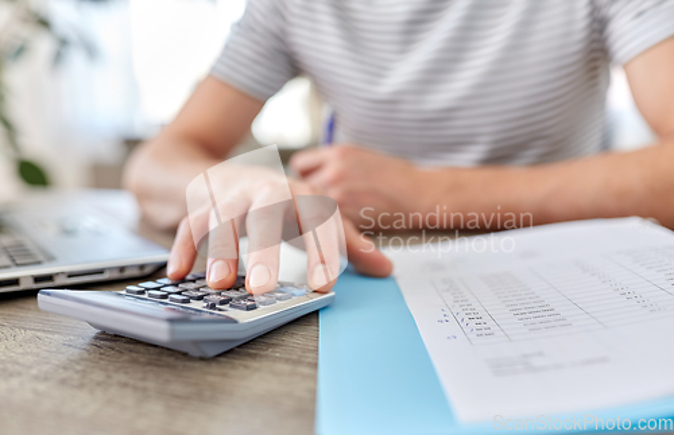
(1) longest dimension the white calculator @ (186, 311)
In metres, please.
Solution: 0.175 metres
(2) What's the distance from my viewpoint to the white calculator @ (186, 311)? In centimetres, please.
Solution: 38.8 centimetres
